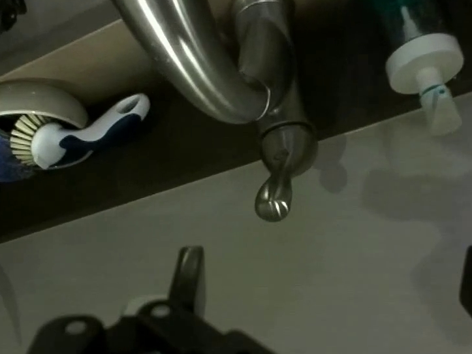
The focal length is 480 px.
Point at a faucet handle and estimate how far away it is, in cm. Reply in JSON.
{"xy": [287, 145], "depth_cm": 38.2}
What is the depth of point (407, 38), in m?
0.39
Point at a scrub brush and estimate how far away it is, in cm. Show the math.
Location: (49, 146)
Edges: (10, 147), (138, 123)
Span in the image = sqrt((138 - 10)^2 + (147 - 123)^2) = 130 px
Physical span ≈ 14.0 cm
Distance from the camera = focal length * physical span / span in the image = 480 * 14.0 / 130 = 51.7 cm
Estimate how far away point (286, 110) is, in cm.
38.9
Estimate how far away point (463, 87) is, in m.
0.45
